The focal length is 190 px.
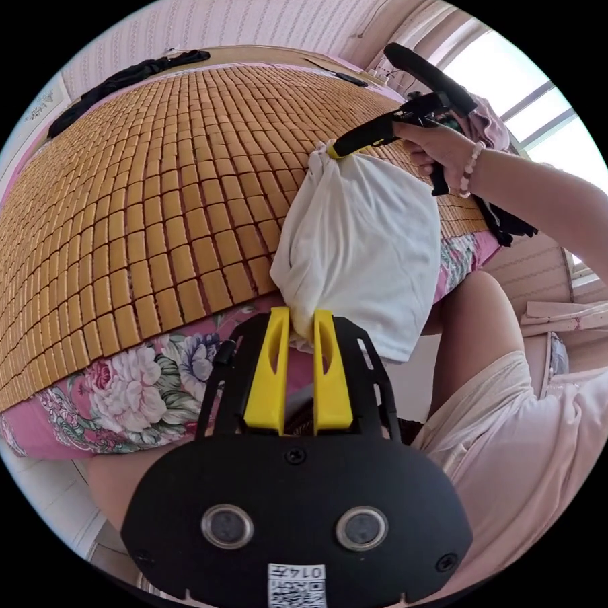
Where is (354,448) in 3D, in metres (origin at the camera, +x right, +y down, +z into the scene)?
(0.016, 0.044, 0.046)

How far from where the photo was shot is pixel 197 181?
0.217 metres

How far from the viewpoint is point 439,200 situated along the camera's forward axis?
1.378ft

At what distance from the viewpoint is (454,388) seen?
0.308m

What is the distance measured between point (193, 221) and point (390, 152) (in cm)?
53.9

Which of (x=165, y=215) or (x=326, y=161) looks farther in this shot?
(x=326, y=161)

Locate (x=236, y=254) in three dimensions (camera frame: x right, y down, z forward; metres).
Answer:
(-0.082, -0.060, 0.217)

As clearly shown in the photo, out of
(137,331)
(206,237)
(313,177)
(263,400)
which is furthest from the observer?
(313,177)

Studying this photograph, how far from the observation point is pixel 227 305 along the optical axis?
20.2 centimetres

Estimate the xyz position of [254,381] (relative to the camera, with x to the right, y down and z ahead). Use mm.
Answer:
(-20, 32, 73)

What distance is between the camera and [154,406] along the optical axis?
0.519 ft

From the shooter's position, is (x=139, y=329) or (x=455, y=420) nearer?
(x=139, y=329)

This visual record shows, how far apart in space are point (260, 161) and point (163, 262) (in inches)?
8.85

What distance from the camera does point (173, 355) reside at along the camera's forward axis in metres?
0.176

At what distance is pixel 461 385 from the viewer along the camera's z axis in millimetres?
296

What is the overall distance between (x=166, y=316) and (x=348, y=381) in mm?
202

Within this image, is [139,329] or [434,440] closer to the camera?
[139,329]

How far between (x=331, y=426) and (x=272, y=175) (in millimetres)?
326

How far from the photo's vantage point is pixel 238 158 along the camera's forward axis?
249 millimetres

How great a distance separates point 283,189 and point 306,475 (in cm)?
31.9

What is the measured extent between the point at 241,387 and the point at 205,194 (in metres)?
0.265

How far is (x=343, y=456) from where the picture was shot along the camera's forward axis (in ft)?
0.146

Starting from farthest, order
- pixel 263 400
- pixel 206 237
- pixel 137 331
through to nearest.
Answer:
pixel 206 237, pixel 137 331, pixel 263 400
